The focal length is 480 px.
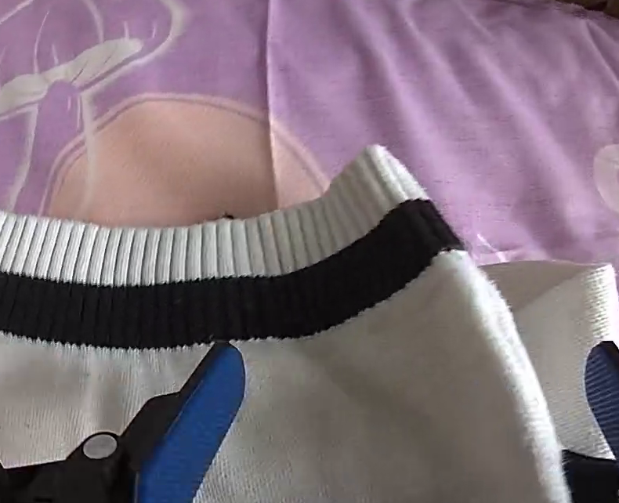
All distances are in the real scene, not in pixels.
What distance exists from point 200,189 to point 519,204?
0.519 ft

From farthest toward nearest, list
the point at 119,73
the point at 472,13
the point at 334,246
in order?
the point at 472,13 > the point at 119,73 > the point at 334,246

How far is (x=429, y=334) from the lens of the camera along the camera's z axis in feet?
0.471

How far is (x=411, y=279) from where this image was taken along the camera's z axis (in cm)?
15.3

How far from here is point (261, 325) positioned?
18.0cm

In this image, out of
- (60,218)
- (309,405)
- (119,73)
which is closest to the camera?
(309,405)

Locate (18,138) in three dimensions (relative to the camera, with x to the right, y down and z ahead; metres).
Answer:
(-0.165, -0.057, 0.227)

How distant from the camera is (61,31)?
0.253m

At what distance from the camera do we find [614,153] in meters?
0.241

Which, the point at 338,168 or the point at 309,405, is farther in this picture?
the point at 338,168

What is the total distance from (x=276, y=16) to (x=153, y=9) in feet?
0.254

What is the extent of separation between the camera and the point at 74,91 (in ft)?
0.780

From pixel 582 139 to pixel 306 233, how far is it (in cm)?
17.6

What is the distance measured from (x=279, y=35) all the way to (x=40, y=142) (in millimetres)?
145

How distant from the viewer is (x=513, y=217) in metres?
0.227

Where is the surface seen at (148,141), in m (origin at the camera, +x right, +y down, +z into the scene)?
(-0.083, -0.053, 0.230)

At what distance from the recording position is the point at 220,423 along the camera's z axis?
0.104m

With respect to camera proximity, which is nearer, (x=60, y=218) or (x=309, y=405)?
(x=309, y=405)

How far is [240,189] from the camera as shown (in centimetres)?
22.3

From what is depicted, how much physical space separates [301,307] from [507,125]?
0.155 meters

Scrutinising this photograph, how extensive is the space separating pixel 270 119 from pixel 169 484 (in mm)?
190

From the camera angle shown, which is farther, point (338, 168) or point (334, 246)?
point (338, 168)

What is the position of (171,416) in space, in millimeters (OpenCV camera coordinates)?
(-28, 32, 89)
